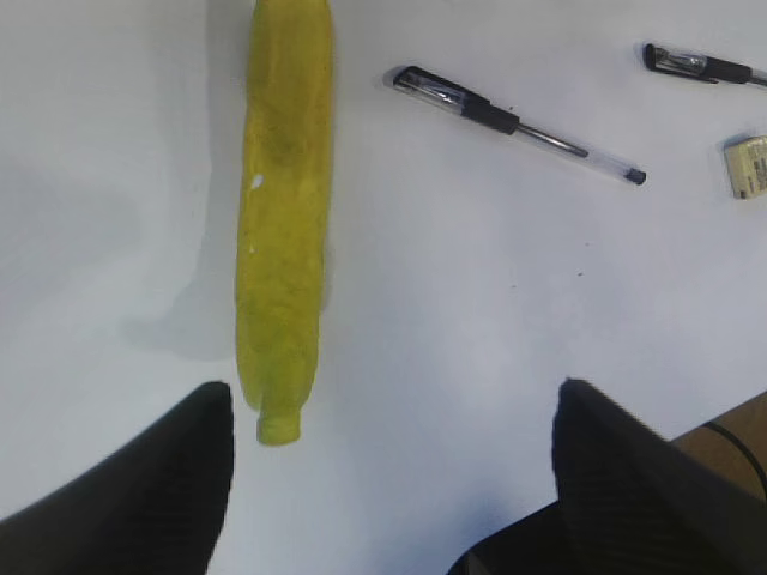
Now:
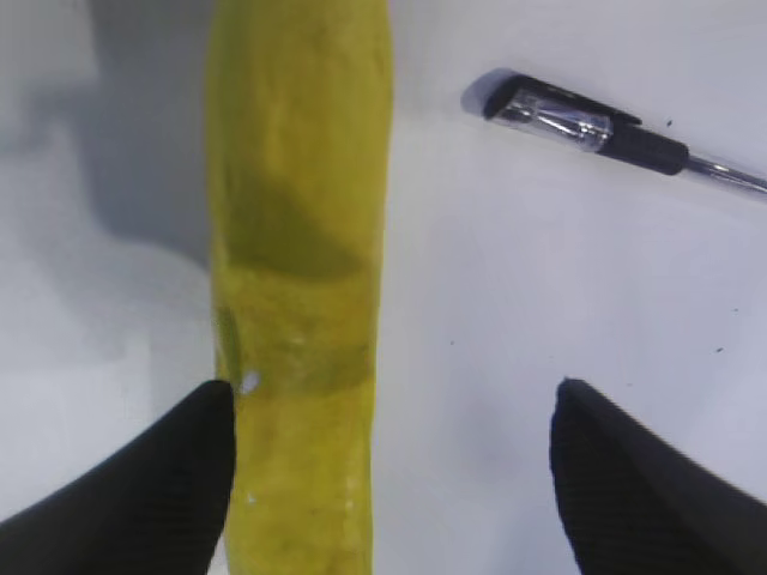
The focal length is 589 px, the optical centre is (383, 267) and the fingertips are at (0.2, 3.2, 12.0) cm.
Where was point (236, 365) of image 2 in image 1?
[250, 169]
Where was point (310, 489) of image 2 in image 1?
[285, 247]
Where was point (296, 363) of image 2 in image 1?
[282, 170]
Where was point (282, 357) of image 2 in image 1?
[275, 166]
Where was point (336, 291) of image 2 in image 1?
[305, 122]
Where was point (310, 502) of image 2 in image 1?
[285, 255]
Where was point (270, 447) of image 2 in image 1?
[265, 219]
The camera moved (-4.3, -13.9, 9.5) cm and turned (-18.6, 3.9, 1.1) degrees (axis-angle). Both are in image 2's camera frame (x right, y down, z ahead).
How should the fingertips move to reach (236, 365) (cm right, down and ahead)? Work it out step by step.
Same point in image 1: (250, 169)
Lens distortion: small
With the camera's turn undone = (250, 169) rotated by (18.6, -3.9, -1.1) degrees = (184, -48)
Shift in y = -48 - 365 = -413 px
Pixels from centre = -48 - 267 = -315 px
Depth = (focal length * move down - pixels from centre * move ahead) / shift = (589 * (-13.9) - (-315) * 9.5) / (-413) = (-8187.1 - (-2992.5)) / (-413) = -5194.6 / (-413) = 12.6 cm
Right of the camera = (x - centre x) * depth / focal length = (236 - 383) * 12.6 / 589 = -3.1 cm
Down from the camera = (y - centre y) * depth / focal length = (365 - 267) * 12.6 / 589 = 2.1 cm
Offset = (right, down, depth) - fingertips = (-3.1, 2.1, 12.6) - (0.2, 3.2, 12.0) = (-3.3, -1.1, 0.6) cm
Would the fingertips close on that exact spot? maybe
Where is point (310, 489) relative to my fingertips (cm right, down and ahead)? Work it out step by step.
Same point in image 1: (285, 247)
Lens distortion: small
With the camera's turn undone = (285, 247) rotated by (18.6, -3.9, -1.1) degrees = (232, 47)
Shift in y = 47 - 489 = -442 px
Pixels from centre = 47 - 267 = -220 px
Depth = (focal length * move down - pixels from centre * move ahead) / shift = (589 * (-13.9) - (-220) * 9.5) / (-442) = (-8187.1 - (-2090)) / (-442) = -6097.1 / (-442) = 13.8 cm
Right of the camera = (x - centre x) * depth / focal length = (310 - 383) * 13.8 / 589 = -1.7 cm
Down from the camera = (y - centre y) * depth / focal length = (489 - 267) * 13.8 / 589 = 5.2 cm
Offset = (right, down, depth) - fingertips = (-1.7, 5.2, 13.8) - (0.2, 3.2, 12.0) = (-1.9, 2.0, 1.8) cm
Would the fingertips close on that exact spot? no
